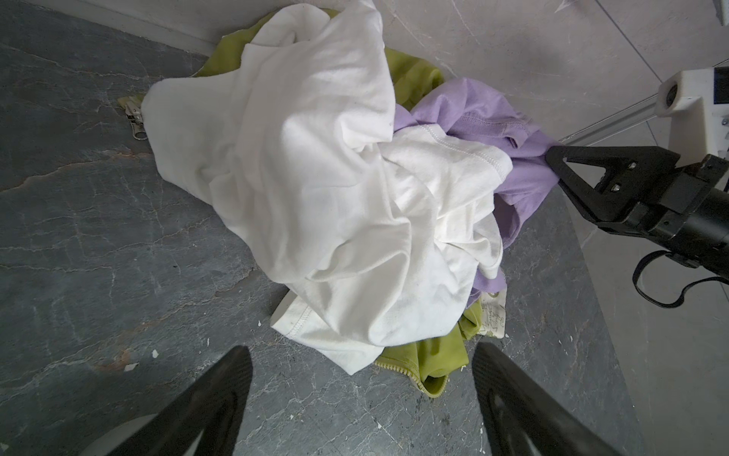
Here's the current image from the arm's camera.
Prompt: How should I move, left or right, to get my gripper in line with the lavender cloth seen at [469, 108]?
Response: right

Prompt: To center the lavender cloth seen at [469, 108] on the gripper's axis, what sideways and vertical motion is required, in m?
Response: right by 0.111 meters / up by 0.066 meters

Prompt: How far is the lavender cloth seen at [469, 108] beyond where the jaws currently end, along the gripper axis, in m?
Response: 0.217 meters

